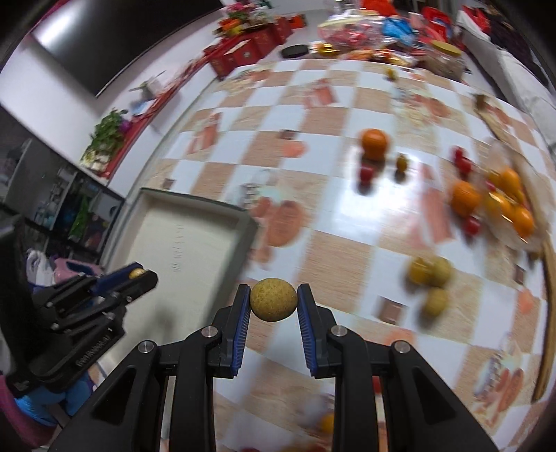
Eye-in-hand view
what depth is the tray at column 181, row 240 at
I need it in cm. ~26 centimetres
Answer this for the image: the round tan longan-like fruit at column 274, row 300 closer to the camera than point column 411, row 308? yes
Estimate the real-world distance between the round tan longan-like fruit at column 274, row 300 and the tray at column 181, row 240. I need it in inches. ~7 inches
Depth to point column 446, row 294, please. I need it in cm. ~13 centimetres
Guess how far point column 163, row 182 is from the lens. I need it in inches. ~13 inches
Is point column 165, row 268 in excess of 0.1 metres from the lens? yes
